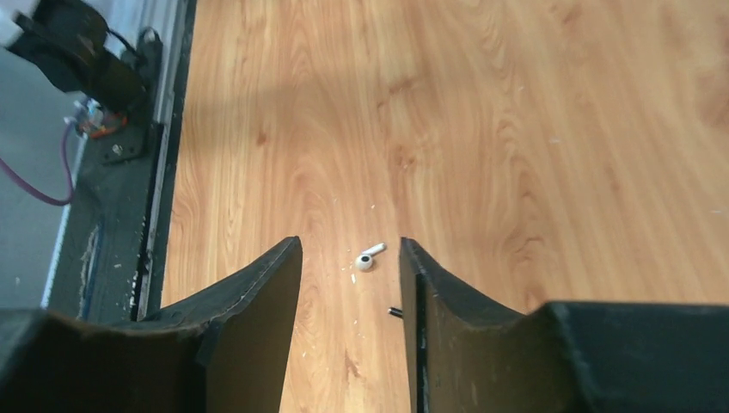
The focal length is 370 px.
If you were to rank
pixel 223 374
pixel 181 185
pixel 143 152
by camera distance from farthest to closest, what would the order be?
pixel 143 152, pixel 181 185, pixel 223 374

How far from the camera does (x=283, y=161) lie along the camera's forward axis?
0.41 metres

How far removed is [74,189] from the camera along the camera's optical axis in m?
0.48

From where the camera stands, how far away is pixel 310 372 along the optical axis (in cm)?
31.8

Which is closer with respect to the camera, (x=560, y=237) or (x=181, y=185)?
(x=560, y=237)

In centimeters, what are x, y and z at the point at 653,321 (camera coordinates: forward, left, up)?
(3.3, -2.6, -1.0)

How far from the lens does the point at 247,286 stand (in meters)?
0.09

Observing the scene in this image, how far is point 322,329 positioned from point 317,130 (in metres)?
0.21

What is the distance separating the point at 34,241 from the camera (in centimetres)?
46.8

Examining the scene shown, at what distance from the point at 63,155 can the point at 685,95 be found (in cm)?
69.8

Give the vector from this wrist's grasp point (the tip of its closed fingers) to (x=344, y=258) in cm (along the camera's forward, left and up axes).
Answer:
(19.7, 1.0, -3.3)

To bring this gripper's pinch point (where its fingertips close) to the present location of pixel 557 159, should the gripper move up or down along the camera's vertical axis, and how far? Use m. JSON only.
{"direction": "up", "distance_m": 0.057}

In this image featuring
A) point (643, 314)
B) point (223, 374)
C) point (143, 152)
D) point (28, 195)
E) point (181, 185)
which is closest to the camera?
point (643, 314)

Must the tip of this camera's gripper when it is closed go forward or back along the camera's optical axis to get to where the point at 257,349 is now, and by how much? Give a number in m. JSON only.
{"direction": "back", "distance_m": 0.065}

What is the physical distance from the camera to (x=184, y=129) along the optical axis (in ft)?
1.53

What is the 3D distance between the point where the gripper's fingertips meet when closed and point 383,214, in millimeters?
204

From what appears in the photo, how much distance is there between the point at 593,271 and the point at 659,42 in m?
0.23

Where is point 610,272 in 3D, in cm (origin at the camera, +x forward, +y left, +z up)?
(28.2, -19.3, -5.2)

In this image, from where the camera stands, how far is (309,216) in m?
0.37

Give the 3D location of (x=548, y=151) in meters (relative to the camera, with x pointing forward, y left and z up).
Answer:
(0.329, -0.168, 0.047)

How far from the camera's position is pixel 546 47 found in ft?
1.20

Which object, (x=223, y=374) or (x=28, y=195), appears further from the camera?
(x=28, y=195)

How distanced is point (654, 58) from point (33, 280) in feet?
2.33

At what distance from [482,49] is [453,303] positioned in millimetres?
372

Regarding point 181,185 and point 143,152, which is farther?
point 143,152

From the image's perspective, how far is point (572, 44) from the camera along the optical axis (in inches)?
14.13

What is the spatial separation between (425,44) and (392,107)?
8.7 cm
